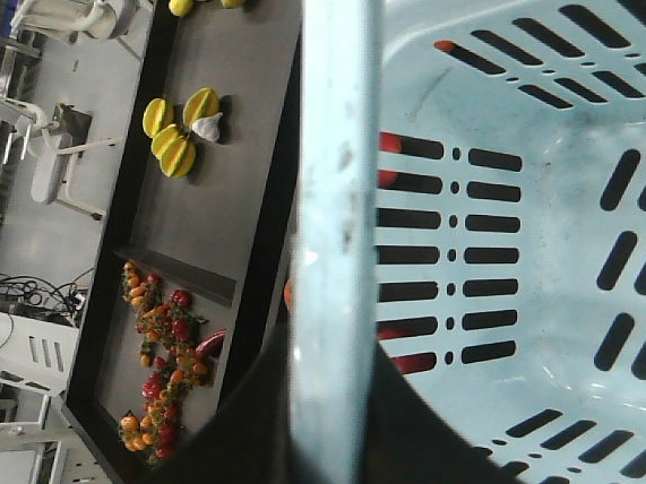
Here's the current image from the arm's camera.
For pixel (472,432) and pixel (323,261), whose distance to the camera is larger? My answer is pixel (472,432).
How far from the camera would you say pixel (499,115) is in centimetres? 27.5 cm or so.
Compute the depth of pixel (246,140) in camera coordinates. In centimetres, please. Maybe 109.2 cm.
